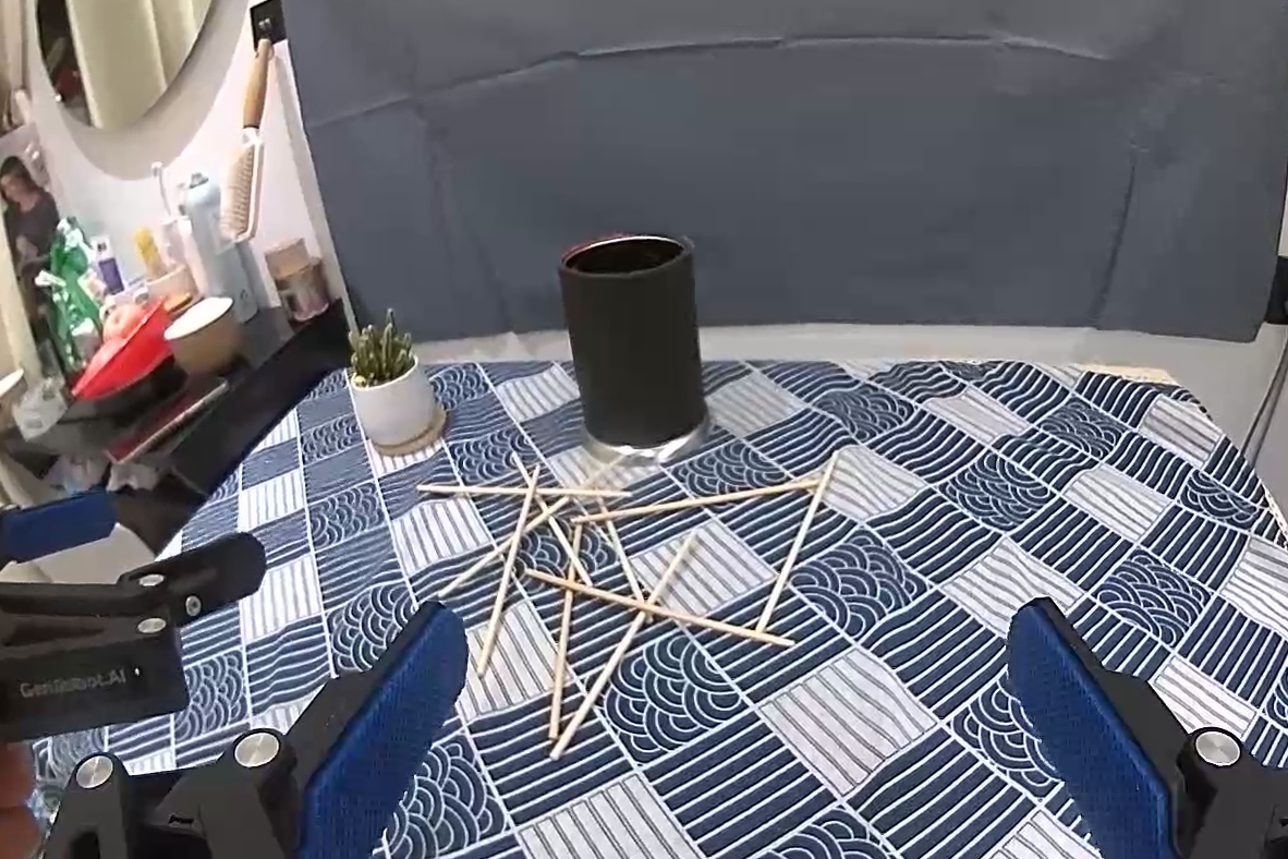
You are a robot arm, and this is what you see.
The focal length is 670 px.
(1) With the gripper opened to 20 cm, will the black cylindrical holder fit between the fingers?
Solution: Yes
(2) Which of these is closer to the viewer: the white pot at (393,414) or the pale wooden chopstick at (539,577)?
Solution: The pale wooden chopstick
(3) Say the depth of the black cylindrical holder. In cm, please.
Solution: 47 cm
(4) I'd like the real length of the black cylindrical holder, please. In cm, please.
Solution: 18 cm
